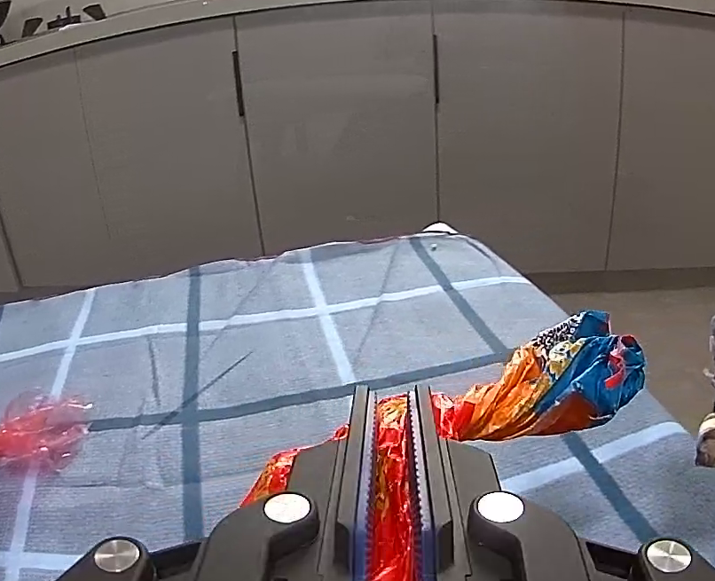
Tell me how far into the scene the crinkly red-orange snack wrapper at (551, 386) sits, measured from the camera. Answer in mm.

About 155mm.

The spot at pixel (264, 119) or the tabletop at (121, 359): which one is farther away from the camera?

The spot at pixel (264, 119).

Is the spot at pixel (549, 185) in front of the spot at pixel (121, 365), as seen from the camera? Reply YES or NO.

NO.

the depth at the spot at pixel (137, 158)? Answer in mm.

About 1227mm.

